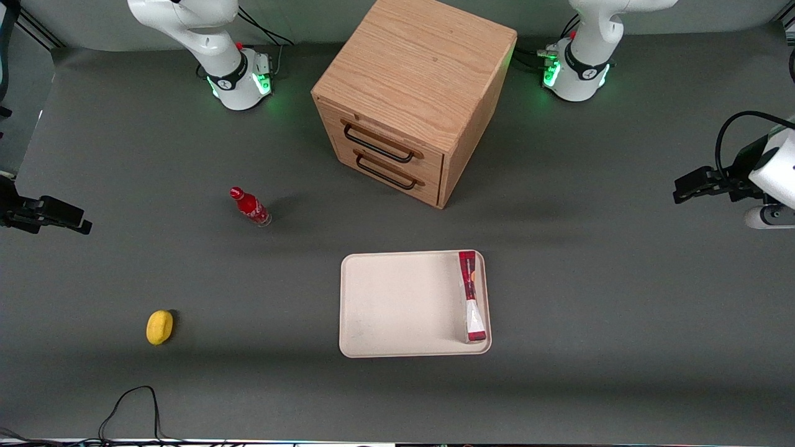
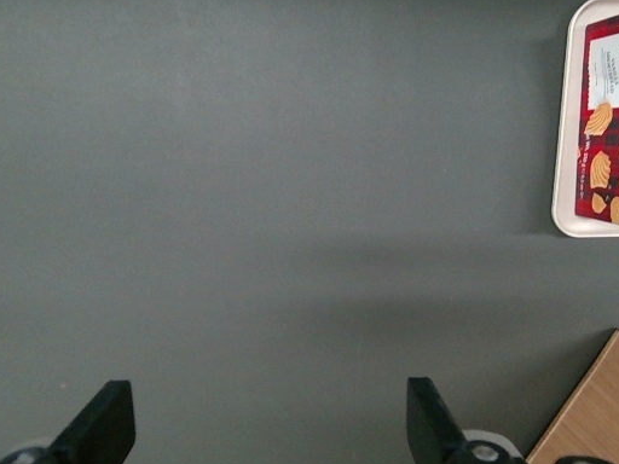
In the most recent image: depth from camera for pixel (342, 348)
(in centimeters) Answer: 59.0 cm
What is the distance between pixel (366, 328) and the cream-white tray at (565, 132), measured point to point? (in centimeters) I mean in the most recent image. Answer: 32.4 cm
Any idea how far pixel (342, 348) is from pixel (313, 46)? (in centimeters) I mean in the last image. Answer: 36.0 cm
